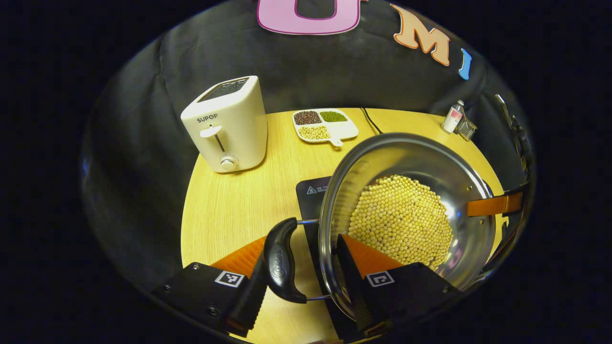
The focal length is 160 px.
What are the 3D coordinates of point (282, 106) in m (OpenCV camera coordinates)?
(-0.070, -0.230, 0.404)

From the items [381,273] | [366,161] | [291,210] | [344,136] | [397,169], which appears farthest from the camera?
[344,136]

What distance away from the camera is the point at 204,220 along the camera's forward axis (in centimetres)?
22.0

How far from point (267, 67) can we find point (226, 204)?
0.37m

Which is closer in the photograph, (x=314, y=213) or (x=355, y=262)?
(x=355, y=262)

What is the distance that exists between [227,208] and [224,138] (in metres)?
0.14

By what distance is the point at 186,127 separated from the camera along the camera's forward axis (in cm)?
16.8

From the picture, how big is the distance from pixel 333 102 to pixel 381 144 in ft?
1.13

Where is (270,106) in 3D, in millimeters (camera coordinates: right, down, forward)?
(-104, -227, 396)

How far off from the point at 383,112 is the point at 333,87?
21.5 cm

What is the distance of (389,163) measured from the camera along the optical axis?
0.616ft

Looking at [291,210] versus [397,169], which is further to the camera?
[291,210]

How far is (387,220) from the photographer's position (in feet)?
0.56

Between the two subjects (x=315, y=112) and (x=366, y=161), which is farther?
(x=315, y=112)

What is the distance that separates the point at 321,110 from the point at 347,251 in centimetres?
41.6

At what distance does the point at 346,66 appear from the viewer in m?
0.31

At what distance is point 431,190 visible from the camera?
0.621 ft

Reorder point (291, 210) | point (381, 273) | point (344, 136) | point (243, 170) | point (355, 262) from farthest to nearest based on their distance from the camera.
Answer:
point (344, 136) > point (243, 170) > point (291, 210) > point (355, 262) > point (381, 273)

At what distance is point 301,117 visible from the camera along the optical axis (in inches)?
15.15

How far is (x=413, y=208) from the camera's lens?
17.5 cm

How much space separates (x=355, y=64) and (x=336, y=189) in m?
0.42

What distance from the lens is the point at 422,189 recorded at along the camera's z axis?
0.19m

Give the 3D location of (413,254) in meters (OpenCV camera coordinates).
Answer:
(0.139, 0.117, 0.135)
